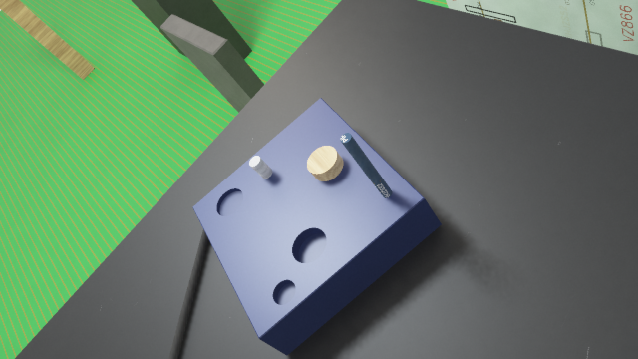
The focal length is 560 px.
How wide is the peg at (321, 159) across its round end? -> about 1.9 centimeters
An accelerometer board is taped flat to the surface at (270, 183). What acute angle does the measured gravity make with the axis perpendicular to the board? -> about 0°
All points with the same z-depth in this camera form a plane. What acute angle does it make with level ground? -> about 45°
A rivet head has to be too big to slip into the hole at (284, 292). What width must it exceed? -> about 1.4 centimeters
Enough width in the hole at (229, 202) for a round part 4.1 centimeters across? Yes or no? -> no
